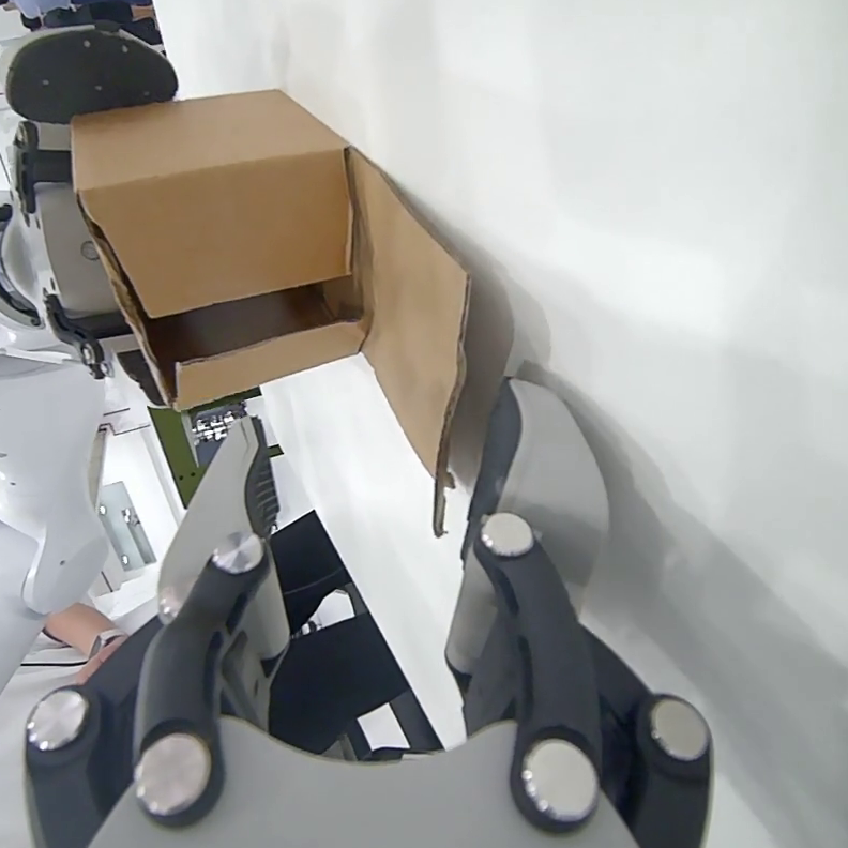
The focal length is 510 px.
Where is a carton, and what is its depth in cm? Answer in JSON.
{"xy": [258, 250], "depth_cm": 16.0}
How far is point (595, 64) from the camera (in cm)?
6.3
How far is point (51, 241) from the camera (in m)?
0.20
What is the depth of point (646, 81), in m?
0.06
